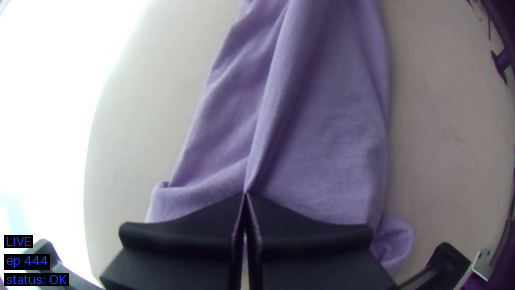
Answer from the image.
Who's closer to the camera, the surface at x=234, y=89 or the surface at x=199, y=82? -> The surface at x=234, y=89.
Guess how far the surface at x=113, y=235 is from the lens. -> 0.215 m.
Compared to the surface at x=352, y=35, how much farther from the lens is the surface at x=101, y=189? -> 0.113 m.
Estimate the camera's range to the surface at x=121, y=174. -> 0.213 m.
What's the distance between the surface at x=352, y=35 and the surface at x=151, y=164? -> 0.245 m.
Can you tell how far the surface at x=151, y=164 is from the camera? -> 0.192 m.
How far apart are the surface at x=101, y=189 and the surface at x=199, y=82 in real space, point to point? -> 0.239 m.
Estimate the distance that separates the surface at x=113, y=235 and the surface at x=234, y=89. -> 0.281 m.
